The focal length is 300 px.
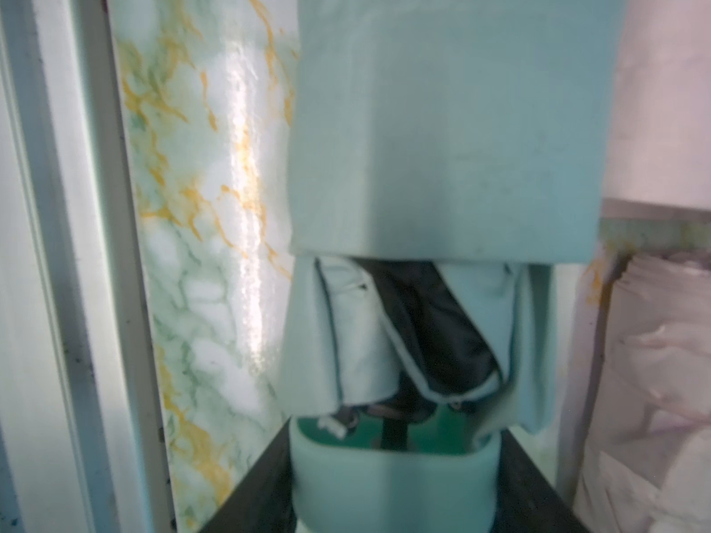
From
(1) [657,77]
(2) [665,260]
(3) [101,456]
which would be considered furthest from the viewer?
(3) [101,456]

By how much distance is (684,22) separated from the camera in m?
0.055

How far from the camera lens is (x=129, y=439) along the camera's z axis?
0.105 m

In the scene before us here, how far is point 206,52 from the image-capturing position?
85 mm

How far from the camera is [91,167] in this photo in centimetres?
9.0

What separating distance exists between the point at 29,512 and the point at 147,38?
14.3 cm

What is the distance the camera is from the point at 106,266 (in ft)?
0.311

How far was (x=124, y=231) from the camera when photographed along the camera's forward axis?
9.5 centimetres

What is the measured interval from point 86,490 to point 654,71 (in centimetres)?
19.3

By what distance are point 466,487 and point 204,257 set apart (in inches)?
3.56

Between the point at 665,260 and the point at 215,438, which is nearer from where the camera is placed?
the point at 665,260

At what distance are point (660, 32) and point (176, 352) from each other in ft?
0.486

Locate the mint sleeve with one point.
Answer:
[445, 137]

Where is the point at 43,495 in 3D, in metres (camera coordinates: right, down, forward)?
(-0.101, 0.069, 0.107)

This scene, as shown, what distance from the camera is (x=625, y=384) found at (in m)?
0.088

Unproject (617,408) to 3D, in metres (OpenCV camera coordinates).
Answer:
(0.084, 0.043, 0.090)

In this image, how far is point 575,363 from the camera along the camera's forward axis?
0.353ft
